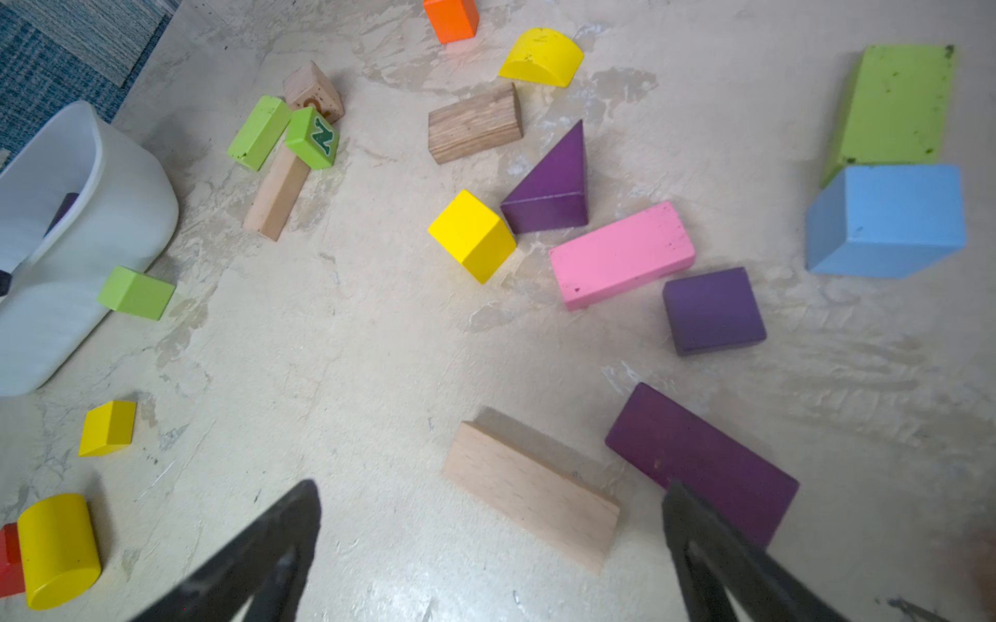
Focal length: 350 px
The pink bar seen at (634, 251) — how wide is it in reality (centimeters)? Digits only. 3.2
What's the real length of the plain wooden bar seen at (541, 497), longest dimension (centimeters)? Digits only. 7.6
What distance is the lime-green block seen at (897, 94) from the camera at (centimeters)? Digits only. 14.7
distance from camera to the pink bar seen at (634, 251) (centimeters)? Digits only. 16.5
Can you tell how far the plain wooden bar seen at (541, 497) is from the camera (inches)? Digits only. 5.8
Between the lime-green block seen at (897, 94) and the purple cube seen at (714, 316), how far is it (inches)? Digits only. 4.6
